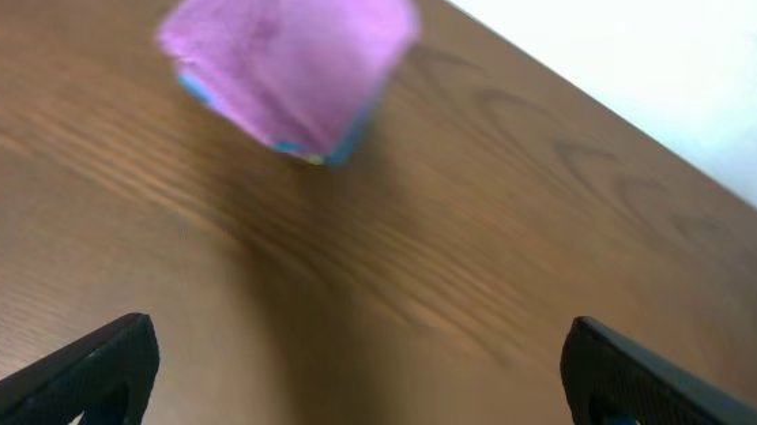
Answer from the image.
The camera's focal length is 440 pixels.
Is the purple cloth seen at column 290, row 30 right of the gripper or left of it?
Confirmed: left.
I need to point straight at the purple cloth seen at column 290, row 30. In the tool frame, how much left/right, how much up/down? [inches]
Shift 1.5 in left and 1.4 in up.
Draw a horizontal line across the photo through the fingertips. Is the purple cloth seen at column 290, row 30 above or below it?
The purple cloth seen at column 290, row 30 appears above the fingertips in the photo.
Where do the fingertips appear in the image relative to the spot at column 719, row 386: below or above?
In the image, the fingertips are above the spot at column 719, row 386.
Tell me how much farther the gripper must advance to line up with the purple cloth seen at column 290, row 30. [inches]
Estimated 8.0 in.
